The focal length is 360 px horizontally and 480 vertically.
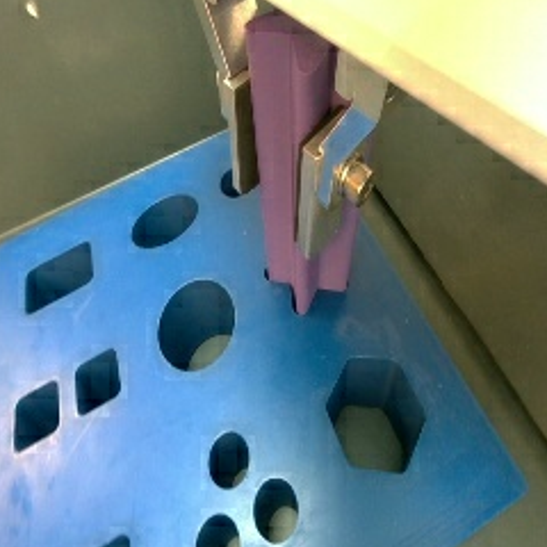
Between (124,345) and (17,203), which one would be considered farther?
(17,203)

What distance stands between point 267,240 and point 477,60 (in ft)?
0.351

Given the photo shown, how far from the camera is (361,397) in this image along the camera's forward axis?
197 mm

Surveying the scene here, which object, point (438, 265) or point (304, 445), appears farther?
point (438, 265)

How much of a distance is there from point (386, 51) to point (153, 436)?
0.145 m

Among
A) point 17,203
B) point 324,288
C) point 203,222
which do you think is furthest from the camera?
point 17,203

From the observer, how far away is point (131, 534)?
5.54 inches

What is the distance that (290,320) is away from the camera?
0.179 m

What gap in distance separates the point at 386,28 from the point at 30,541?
18.9 centimetres

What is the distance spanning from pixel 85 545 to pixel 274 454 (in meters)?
0.082

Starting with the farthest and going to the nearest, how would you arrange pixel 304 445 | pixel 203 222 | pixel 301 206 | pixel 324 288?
pixel 203 222, pixel 324 288, pixel 304 445, pixel 301 206

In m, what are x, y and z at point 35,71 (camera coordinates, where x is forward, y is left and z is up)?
(0.282, 0.194, 0.123)

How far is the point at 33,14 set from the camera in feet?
0.874

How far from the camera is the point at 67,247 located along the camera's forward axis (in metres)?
0.232

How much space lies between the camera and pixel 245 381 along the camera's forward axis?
166 millimetres

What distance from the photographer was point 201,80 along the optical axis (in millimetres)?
328

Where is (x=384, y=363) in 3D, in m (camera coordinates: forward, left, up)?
(0.174, -0.054, -0.033)

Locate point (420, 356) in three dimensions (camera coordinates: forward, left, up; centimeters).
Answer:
(17.0, -7.0, -3.0)

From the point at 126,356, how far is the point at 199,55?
228mm

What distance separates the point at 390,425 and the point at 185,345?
125 millimetres

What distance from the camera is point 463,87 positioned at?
63 mm

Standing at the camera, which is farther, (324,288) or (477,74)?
(324,288)

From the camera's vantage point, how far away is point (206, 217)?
226mm
